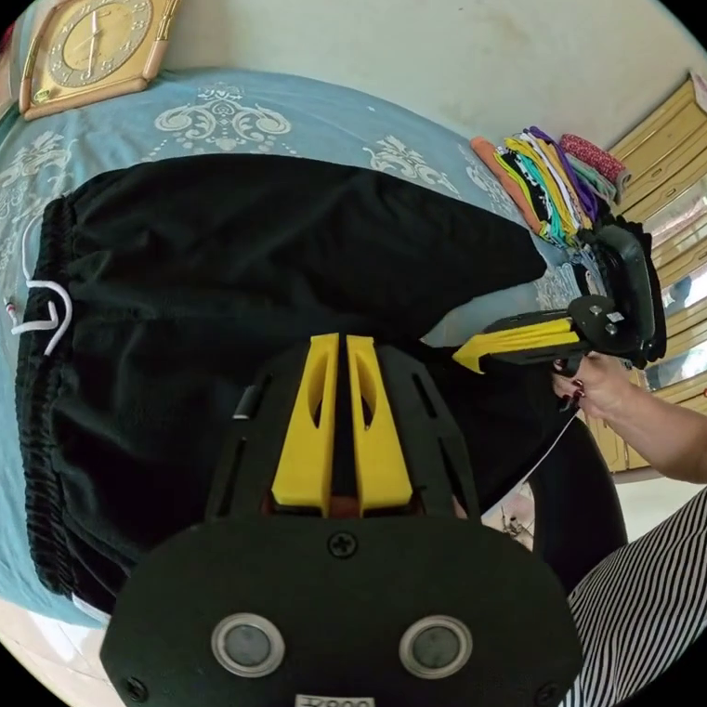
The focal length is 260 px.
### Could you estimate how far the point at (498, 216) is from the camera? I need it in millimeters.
614 millimeters

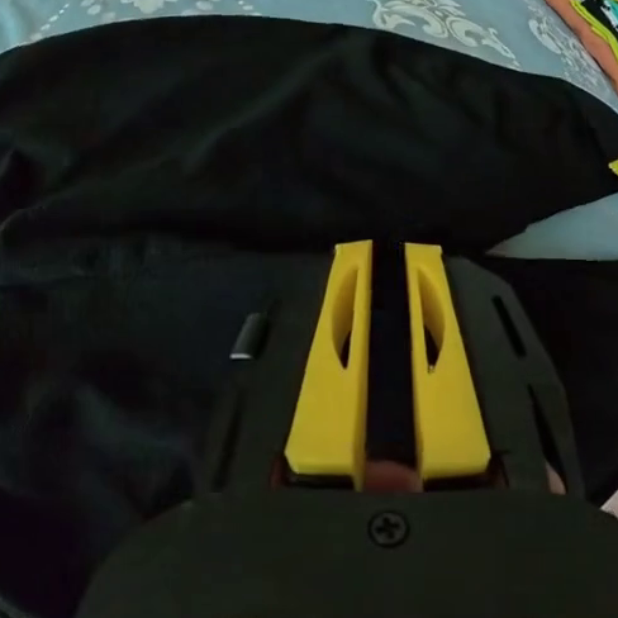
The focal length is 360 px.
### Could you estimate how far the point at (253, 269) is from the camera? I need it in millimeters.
249 millimeters

